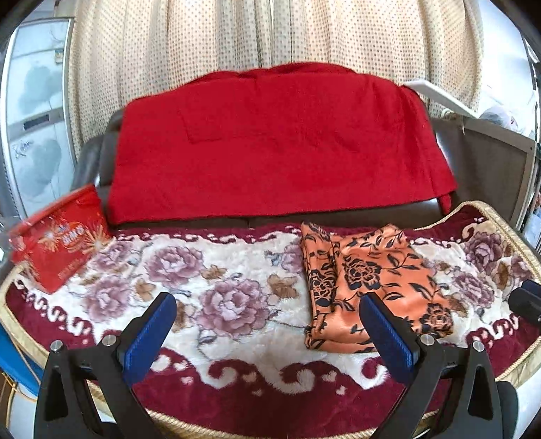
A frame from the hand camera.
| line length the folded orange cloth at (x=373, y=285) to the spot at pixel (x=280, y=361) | 184mm. |
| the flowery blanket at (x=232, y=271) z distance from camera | 459mm. |
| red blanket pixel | (x=278, y=145) |
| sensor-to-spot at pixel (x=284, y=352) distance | 284mm. |
